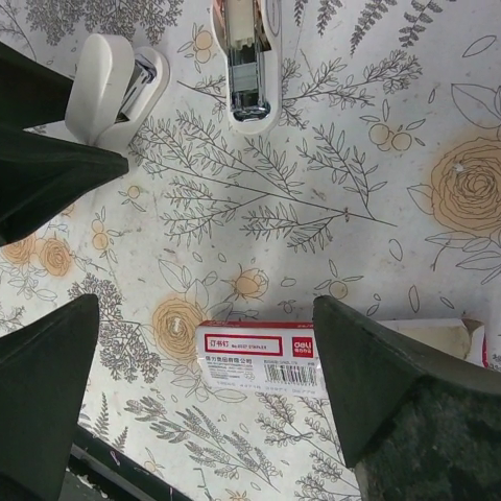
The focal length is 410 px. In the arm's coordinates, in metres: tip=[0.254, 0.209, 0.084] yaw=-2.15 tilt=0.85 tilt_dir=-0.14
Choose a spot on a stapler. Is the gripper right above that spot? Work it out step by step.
Stapler: pixel (246, 25)
Where the gripper would land: (271, 272)
Error right in the image ~ -0.007 m
Error up in the image ~ 0.118 m
Image right, in the arm's axes = (cos(yaw), sin(yaw)) = (cos(-2.15), sin(-2.15)) = (-0.547, -0.837)
Image up, in the arm's axes = (-sin(yaw), cos(yaw)) = (0.837, -0.547)
Move = error right * image right + error up * image up = -0.007 * (-0.547, -0.837) + 0.118 * (0.837, -0.547) = (0.103, -0.059) m
Goal = tip + move = (0.254, 0.209) + (0.103, -0.059) = (0.357, 0.150) m
Length of the move = sqrt(0.103**2 + (-0.059)**2) = 0.119 m
Lined up (within 0.02 m)? 0.119 >= 0.02, so no
